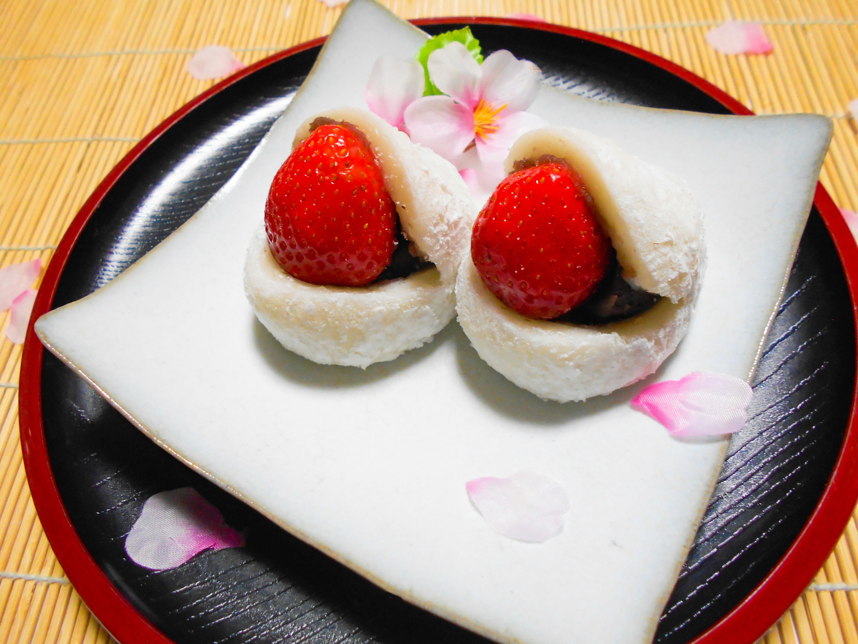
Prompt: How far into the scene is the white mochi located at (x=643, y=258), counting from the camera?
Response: 5.2 inches

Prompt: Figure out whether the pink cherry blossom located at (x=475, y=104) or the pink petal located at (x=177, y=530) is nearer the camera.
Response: the pink petal

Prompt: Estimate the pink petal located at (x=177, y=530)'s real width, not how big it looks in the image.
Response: 0.9 inches

